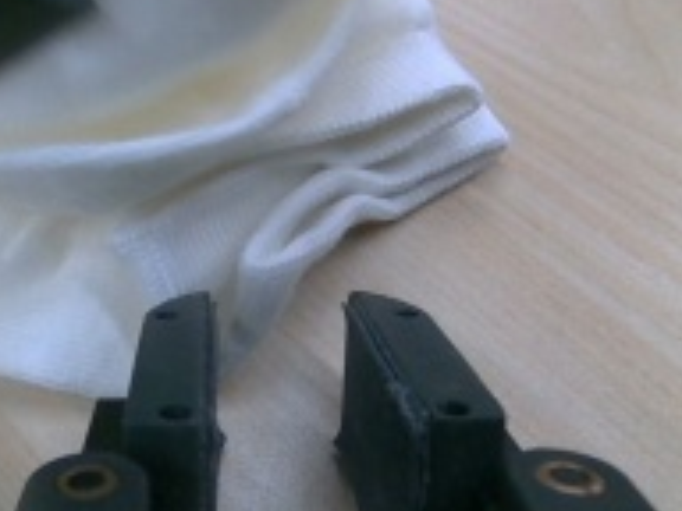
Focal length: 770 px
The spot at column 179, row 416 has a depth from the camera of 6.7 cm.
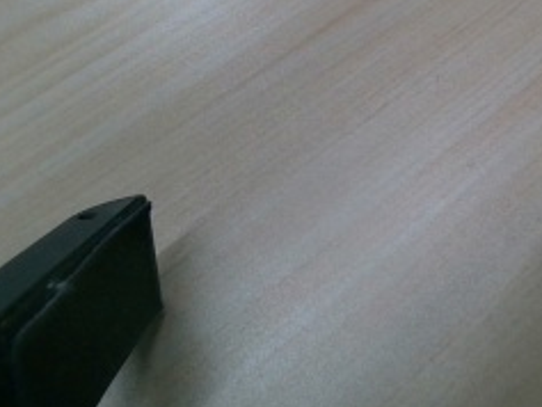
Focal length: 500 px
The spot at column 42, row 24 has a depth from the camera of 14.2 cm.
